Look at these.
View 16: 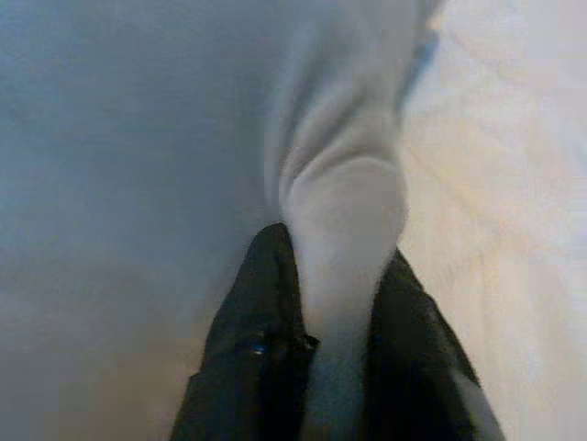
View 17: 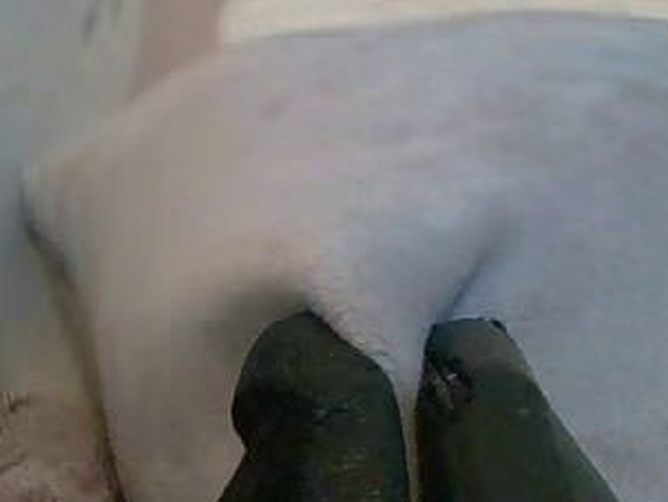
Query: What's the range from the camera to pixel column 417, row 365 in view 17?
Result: 8.4 centimetres
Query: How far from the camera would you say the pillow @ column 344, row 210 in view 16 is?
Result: 7.3 centimetres
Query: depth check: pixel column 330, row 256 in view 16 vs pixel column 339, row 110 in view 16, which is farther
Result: pixel column 339, row 110 in view 16
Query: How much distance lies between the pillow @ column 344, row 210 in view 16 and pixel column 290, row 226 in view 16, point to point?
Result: 1.3 centimetres
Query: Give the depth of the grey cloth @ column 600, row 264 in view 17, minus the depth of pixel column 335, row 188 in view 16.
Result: 3.9 centimetres
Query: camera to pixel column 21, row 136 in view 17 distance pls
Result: 26.8 centimetres
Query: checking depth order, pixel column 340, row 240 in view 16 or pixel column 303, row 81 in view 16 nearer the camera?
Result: pixel column 340, row 240 in view 16
